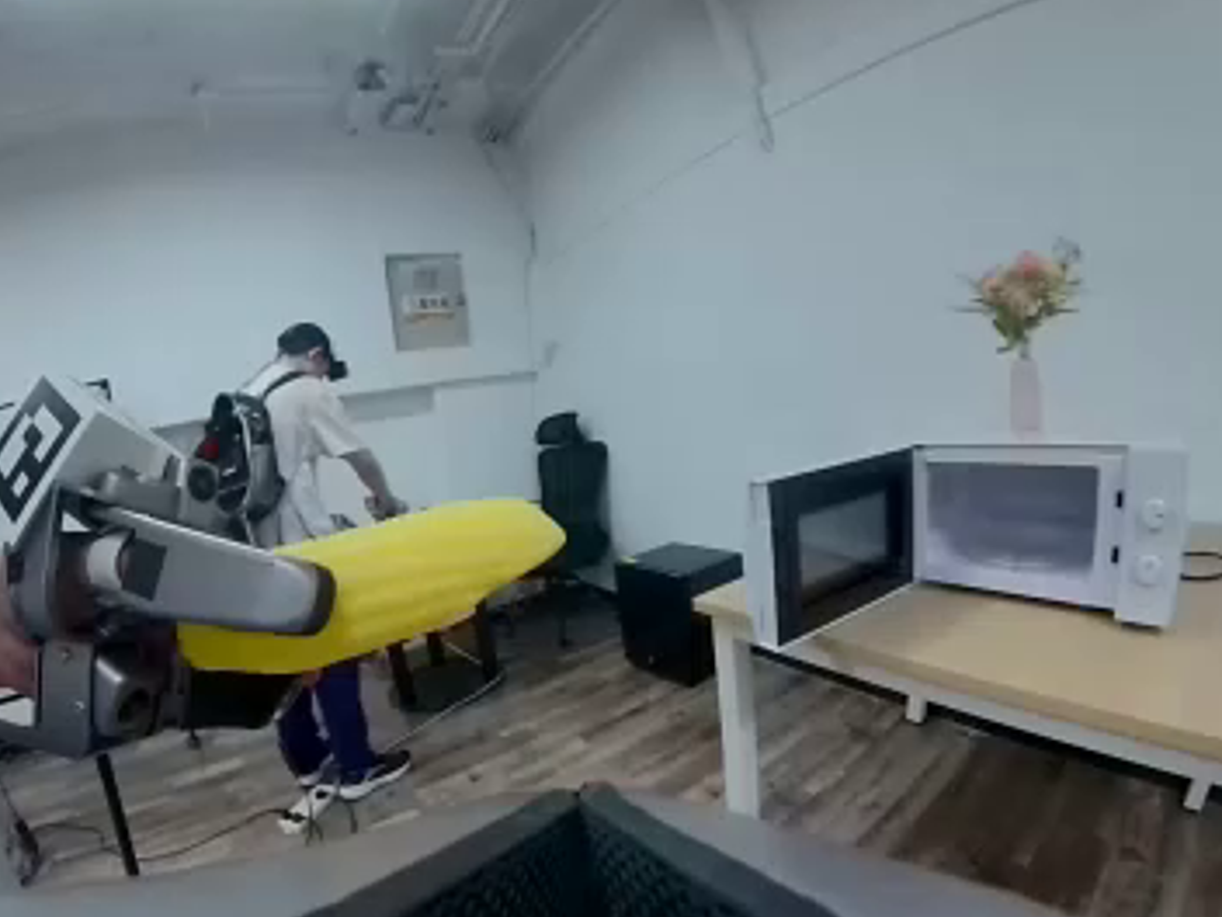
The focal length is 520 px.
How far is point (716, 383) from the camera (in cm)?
201.9
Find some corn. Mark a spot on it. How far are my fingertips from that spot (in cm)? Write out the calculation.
Where the fingertips would meet: pixel (551, 779), depth ≈ 10.7 cm
Corn: pixel (355, 578), depth ≈ 17.1 cm
Ahead = object depth - fingertip depth = 17.1 - 10.7 = 6.4 cm
Right of the fingertips ≈ -7.1 cm
Down from the fingertips ≈ -3.7 cm
Distance = √(ahead² + right² + down²) = √(6.4² + (-7.1)² + (-3.7)²) = 10.2 cm
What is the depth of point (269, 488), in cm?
127.3
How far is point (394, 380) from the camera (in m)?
2.58
